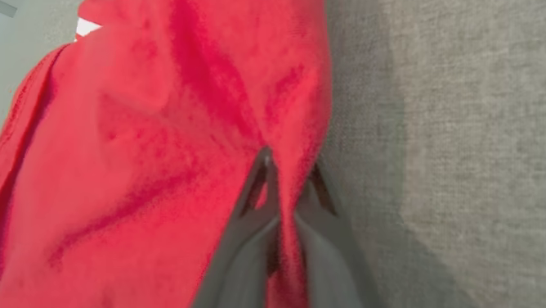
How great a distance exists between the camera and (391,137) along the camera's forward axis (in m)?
0.122

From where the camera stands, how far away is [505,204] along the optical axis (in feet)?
0.325

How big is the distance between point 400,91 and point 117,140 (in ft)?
0.320

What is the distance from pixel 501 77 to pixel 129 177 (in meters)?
0.117

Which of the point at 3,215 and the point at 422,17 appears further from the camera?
the point at 3,215

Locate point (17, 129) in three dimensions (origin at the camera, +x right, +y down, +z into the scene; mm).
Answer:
(-133, -13, 207)

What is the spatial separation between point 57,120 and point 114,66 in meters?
0.054

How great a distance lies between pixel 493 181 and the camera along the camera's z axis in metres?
0.102

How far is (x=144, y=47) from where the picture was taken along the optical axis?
0.148 m

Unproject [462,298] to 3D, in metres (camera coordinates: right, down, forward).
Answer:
(0.046, 0.035, 0.100)

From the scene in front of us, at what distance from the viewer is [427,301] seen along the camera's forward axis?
0.344ft

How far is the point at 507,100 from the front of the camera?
0.341 ft

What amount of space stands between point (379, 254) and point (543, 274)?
0.039 meters

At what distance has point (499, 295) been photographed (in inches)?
3.77

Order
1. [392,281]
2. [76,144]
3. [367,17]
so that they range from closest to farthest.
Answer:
[392,281], [367,17], [76,144]

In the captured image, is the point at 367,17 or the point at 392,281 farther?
the point at 367,17

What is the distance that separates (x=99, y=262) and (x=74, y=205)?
0.080 ft

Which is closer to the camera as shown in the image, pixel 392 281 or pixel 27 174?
pixel 392 281

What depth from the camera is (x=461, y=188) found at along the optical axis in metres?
0.106

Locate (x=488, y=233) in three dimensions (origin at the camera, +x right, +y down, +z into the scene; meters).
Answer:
(0.053, 0.019, 0.100)

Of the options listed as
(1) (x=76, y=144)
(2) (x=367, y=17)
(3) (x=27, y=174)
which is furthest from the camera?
(3) (x=27, y=174)

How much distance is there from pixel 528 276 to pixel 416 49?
6.9 cm

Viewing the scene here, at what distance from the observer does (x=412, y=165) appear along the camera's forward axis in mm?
116
